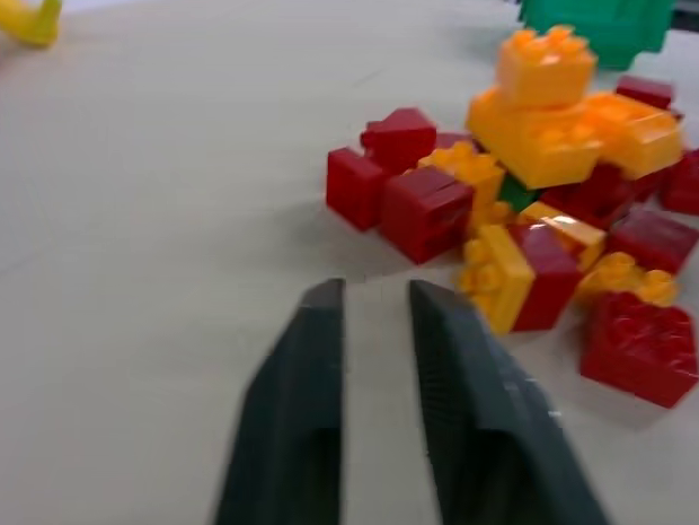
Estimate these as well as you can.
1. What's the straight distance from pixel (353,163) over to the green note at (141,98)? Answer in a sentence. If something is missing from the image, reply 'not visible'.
not visible
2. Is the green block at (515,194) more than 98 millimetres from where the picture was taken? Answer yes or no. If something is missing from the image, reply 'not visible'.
Yes.
